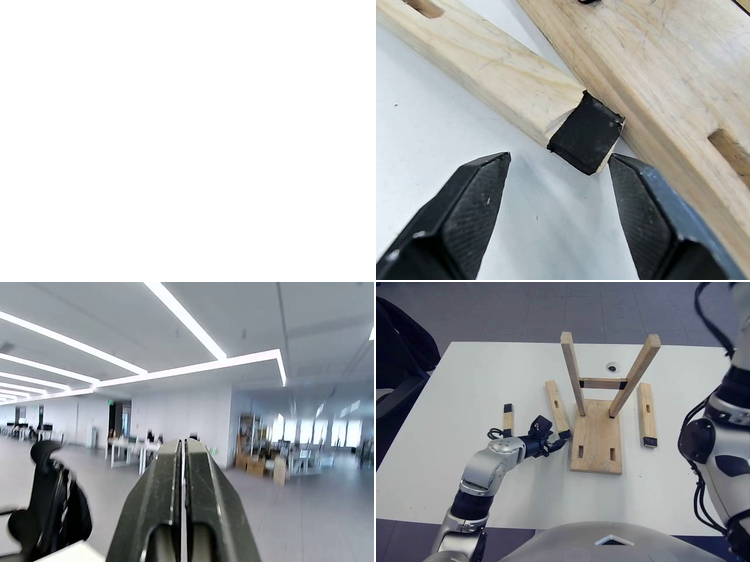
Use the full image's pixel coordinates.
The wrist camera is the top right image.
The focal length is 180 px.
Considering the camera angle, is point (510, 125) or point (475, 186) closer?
point (475, 186)

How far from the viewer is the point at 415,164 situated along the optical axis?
0.10 metres

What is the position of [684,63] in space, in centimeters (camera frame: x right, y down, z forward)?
(7.0, -4.9, 10.2)

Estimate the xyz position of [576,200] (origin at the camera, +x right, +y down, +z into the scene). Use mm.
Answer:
(8, 31, 104)

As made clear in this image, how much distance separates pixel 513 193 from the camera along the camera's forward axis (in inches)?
3.94

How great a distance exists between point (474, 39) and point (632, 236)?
0.428 feet

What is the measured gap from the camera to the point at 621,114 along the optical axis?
0.10m

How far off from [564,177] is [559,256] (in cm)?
4.2

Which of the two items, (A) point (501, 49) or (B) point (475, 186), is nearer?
(B) point (475, 186)

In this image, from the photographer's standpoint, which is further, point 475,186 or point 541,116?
point 541,116

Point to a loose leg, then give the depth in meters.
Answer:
(493,75), 0.098 meters

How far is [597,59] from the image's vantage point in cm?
10.0

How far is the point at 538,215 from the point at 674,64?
0.12 metres

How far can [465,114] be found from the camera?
4.29 inches

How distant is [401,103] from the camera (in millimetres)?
107

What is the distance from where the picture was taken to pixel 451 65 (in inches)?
3.98

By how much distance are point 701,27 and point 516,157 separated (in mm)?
145

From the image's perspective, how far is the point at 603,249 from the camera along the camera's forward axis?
97mm
